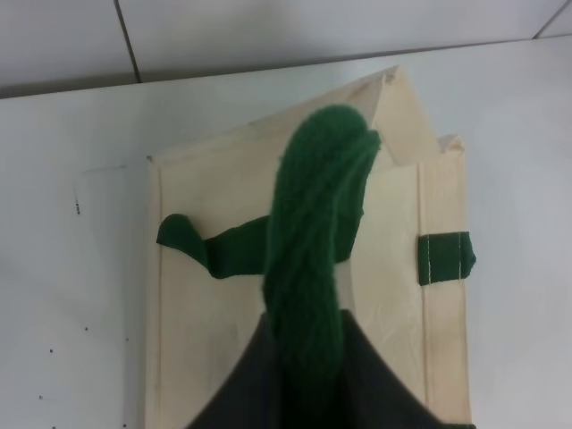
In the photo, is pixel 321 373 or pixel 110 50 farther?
pixel 110 50

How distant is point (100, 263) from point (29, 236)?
0.06m

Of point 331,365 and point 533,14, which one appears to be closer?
point 331,365

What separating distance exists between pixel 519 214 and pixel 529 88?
131mm

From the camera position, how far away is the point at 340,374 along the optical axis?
0.308ft

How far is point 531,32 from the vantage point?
1.835ft

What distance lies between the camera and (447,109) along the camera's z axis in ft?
1.73

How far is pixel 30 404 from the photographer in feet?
1.42

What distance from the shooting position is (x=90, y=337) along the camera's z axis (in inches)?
17.63

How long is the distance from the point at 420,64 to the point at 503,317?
25.2 cm

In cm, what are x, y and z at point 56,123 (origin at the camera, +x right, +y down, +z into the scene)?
(-20.9, -8.4, 48.7)

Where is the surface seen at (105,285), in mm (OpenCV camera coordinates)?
(-156, 57, 458)

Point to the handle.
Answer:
(308, 267)

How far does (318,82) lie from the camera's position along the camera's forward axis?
0.52 meters

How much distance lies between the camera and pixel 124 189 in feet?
1.57

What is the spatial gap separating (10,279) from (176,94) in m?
0.21

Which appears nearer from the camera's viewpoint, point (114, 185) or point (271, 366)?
point (271, 366)

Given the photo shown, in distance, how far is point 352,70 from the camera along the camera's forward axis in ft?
1.74
